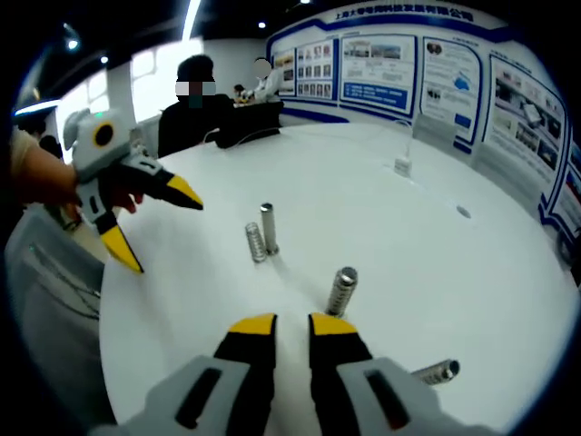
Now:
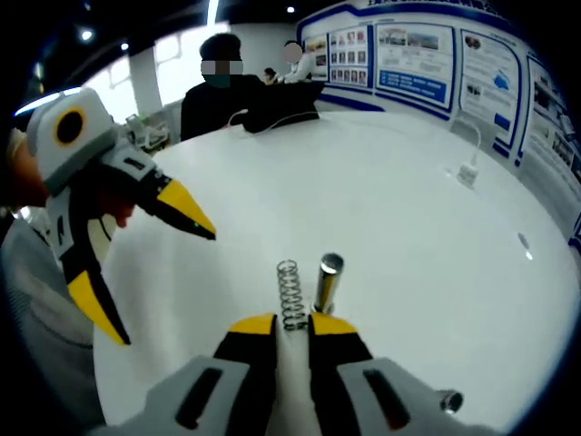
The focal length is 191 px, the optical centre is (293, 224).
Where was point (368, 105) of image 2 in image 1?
[332, 117]
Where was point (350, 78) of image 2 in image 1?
[316, 92]
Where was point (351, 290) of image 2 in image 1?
[294, 243]
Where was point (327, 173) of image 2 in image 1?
[281, 176]
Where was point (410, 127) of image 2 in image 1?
[363, 135]
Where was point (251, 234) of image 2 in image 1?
[226, 217]
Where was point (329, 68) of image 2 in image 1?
[296, 83]
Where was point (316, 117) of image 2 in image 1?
[277, 132]
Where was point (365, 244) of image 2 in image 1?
[305, 218]
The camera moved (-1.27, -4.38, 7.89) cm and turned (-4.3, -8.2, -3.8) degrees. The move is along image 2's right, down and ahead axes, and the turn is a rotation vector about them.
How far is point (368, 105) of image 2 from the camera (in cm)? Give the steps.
Match in image 1: (332, 117)
Lens distortion: too large to triangulate
Estimated depth ≈ 231.6 cm
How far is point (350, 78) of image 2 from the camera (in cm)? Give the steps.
Match in image 1: (316, 92)
Lens distortion: too large to triangulate
Estimated depth ≈ 230.9 cm
